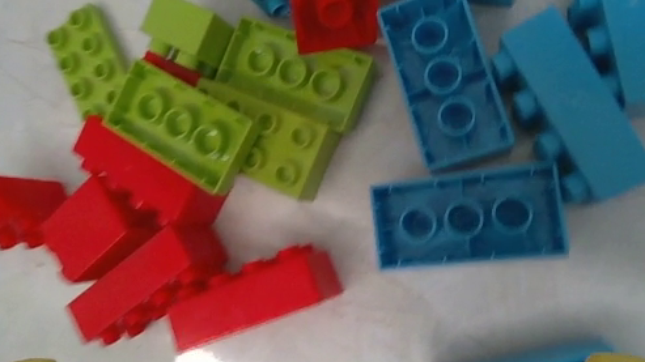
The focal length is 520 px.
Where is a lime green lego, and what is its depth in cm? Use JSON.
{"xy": [84, 45], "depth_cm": 25.3}
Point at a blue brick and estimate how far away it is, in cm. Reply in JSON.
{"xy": [453, 99], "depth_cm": 18.2}
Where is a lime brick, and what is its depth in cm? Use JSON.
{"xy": [325, 86], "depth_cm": 21.2}
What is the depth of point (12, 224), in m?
0.24
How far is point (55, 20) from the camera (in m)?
0.28
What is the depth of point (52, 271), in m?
0.26
